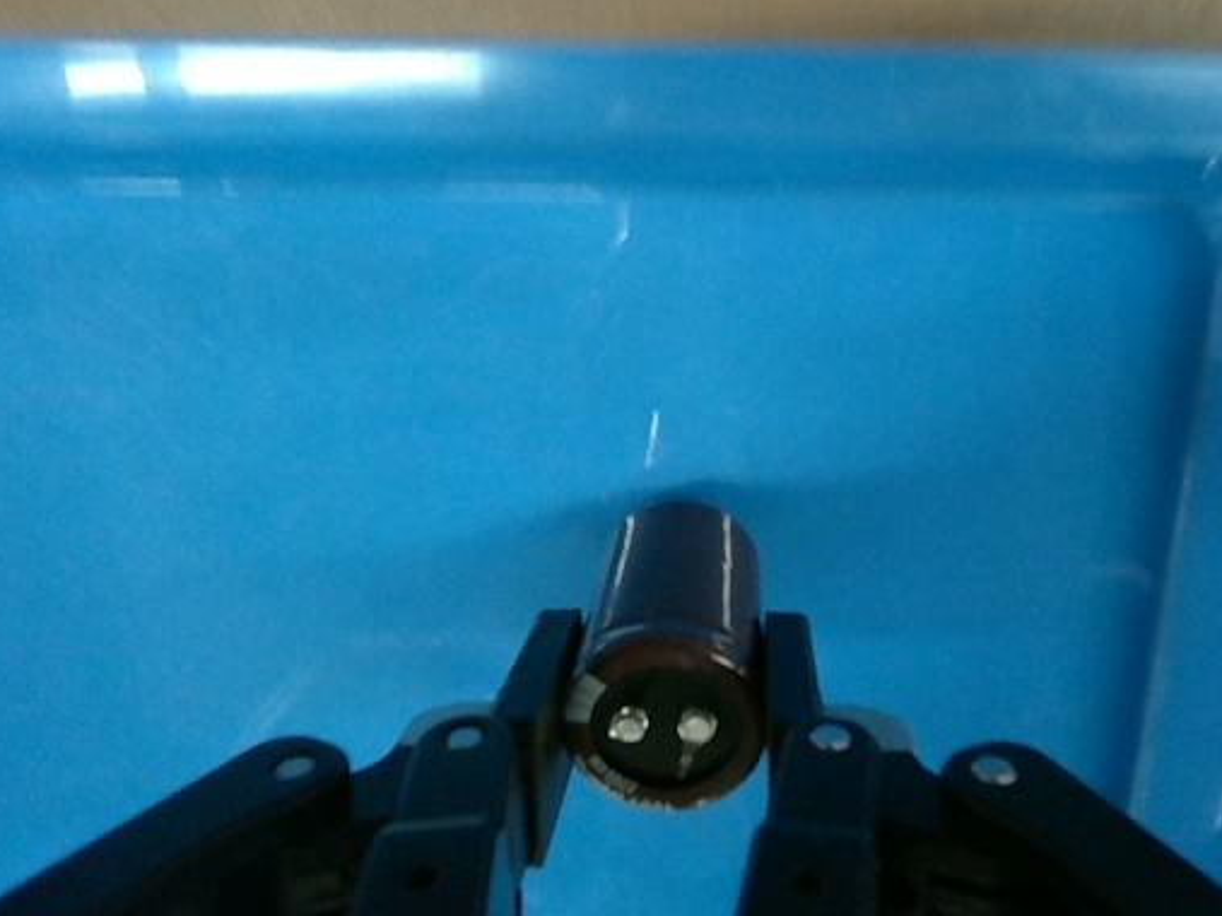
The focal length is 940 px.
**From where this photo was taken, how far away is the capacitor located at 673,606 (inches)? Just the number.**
5.5

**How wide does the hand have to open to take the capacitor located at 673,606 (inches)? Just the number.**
1.0

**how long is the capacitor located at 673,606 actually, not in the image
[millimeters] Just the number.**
53

